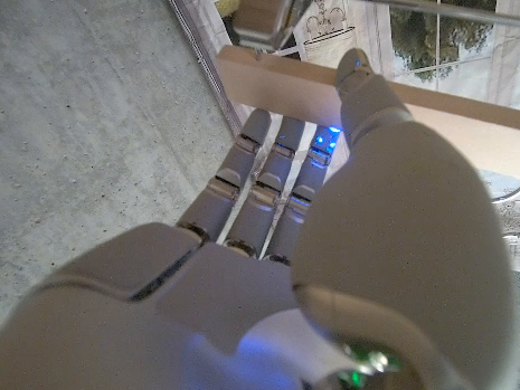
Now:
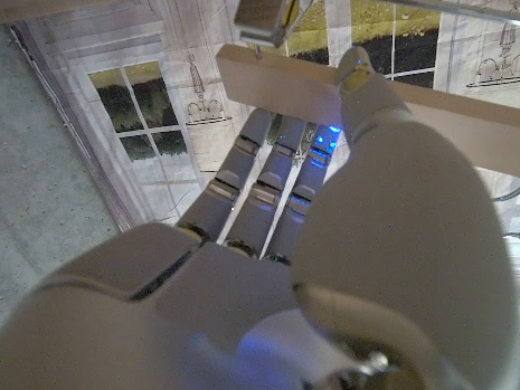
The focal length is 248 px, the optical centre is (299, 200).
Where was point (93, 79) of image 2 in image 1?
[218, 8]
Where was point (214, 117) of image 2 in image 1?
[335, 30]
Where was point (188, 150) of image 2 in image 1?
hidden
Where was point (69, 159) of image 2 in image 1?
[204, 94]
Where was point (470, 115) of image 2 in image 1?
moved
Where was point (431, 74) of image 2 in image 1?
out of view
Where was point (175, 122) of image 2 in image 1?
[293, 43]
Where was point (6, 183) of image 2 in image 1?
[168, 117]
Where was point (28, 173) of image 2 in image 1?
[180, 108]
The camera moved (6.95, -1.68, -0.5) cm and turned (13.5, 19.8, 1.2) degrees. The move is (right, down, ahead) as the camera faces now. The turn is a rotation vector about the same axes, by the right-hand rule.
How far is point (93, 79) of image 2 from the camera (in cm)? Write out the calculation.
Match in image 1: (218, 8)
Lens distortion: small, but non-square pixels can throw off triangulation
Depth ~ 53.0 cm
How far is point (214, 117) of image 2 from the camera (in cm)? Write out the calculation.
Match in image 1: (335, 30)
Lens distortion: small, but non-square pixels can throw off triangulation
Depth ~ 53.8 cm
